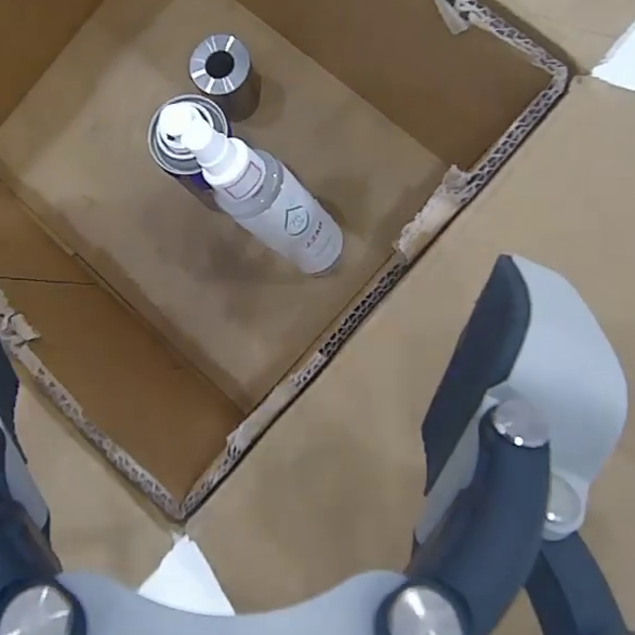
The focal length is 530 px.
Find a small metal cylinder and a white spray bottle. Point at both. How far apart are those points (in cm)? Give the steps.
Small metal cylinder: at (220, 66), depth ≈ 33.7 cm
White spray bottle: at (249, 181), depth ≈ 25.3 cm
Difference in the image plane ≈ 8.7 cm
Depth difference = 33.7 - 25.3 = 8.4 cm
Total distance = √(difference in the image plane² + depth difference²) = √(8.7² + 8.4²) = 12.1 cm
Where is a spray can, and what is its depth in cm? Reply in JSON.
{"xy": [176, 153], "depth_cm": 27.3}
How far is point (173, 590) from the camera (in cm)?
36.0
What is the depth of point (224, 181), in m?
0.248
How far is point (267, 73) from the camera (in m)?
0.375
